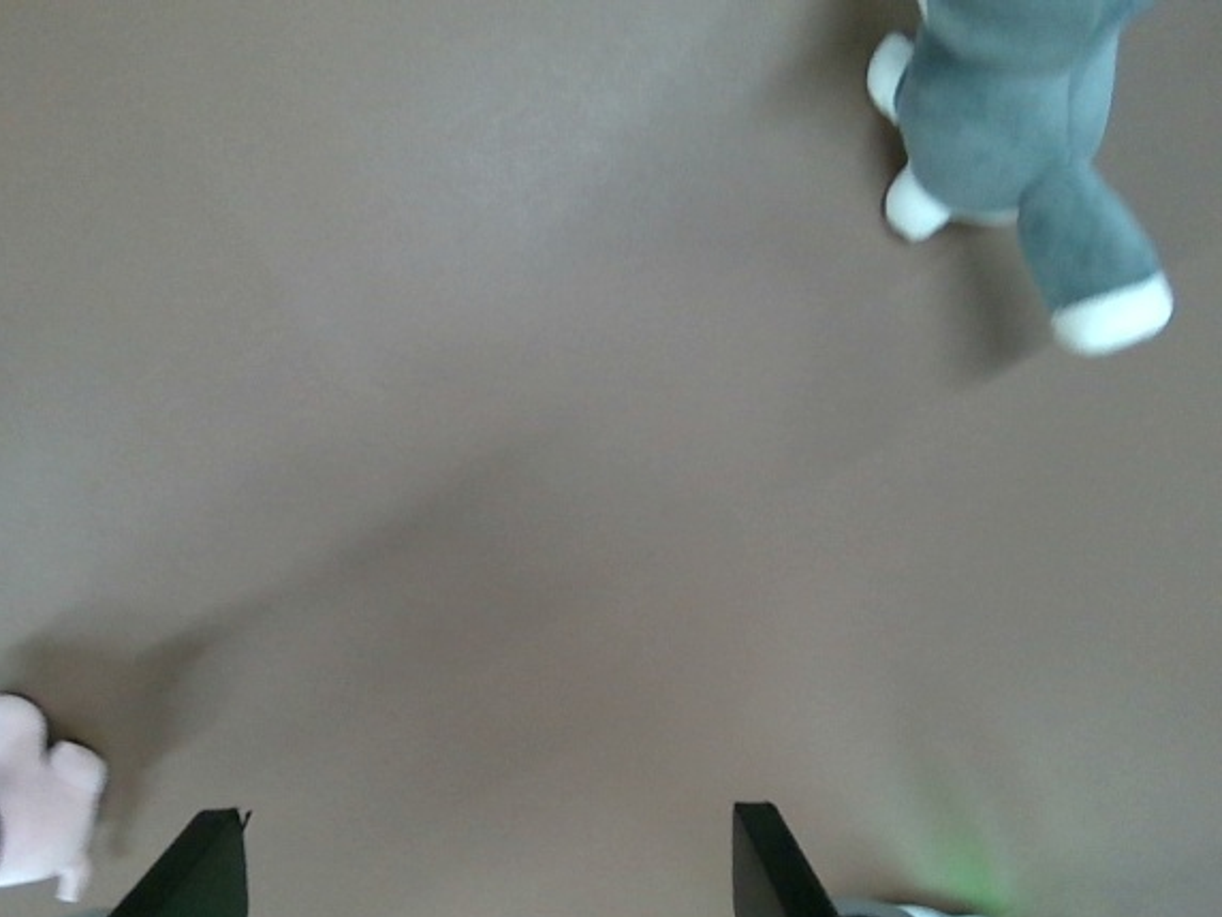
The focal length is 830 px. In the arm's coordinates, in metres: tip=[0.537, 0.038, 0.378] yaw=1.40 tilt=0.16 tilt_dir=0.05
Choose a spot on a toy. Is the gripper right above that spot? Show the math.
Toy: at (996, 97)
Going straight down, the gripper lands at: (497, 447)
Gap right in the picture ≈ 0.253 m
Gap up in the picture ≈ 0.189 m
Picture right, in the arm's axes = (cos(yaw), sin(yaw)) = (cos(1.40), sin(1.40)) = (0.170, 0.985)
Picture up, in the arm's axes = (-sin(yaw), cos(yaw)) = (-0.985, 0.170)
Move = gap right × picture right + gap up × picture up = 0.253 × (0.170, 0.985) + 0.189 × (-0.985, 0.170) = (-0.143, 0.281) m
Goal = tip + move = (0.537, 0.038) + (-0.143, 0.281) = (0.394, 0.319) m
Length of the move = √((-0.143)² + 0.281²) = 0.315 m
Lined up (within 0.02 m)? 0.315 ≥ 0.02, so no
